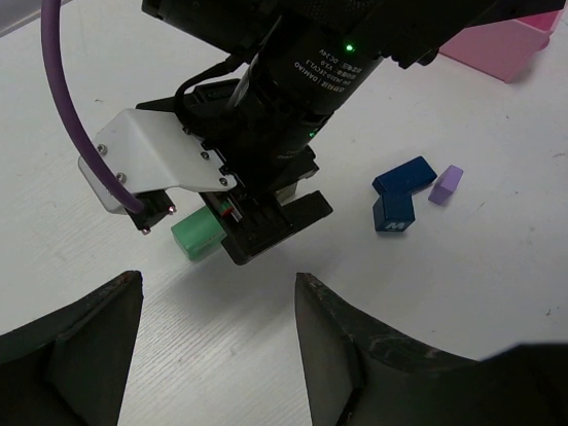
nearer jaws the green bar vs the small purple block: The green bar
